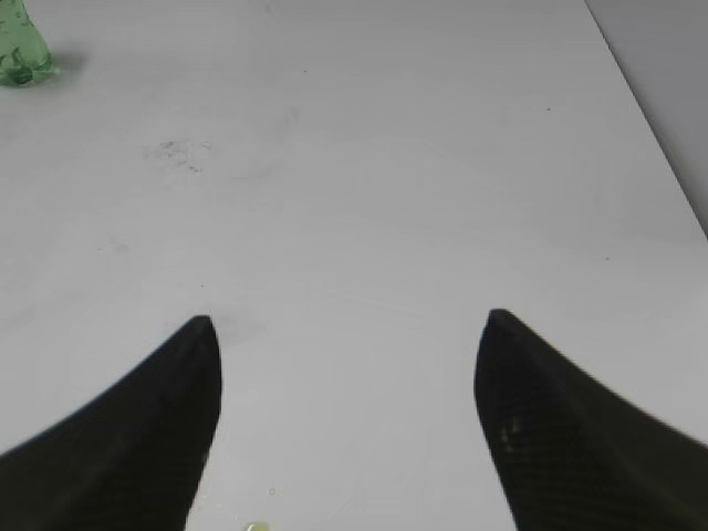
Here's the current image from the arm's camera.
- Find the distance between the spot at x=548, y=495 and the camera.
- ~3.5 inches
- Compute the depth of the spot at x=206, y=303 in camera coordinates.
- ~15.1 inches
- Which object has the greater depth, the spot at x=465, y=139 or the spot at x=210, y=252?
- The spot at x=465, y=139
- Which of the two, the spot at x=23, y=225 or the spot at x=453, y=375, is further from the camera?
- The spot at x=23, y=225
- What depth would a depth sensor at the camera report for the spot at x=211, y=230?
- ~16.7 inches
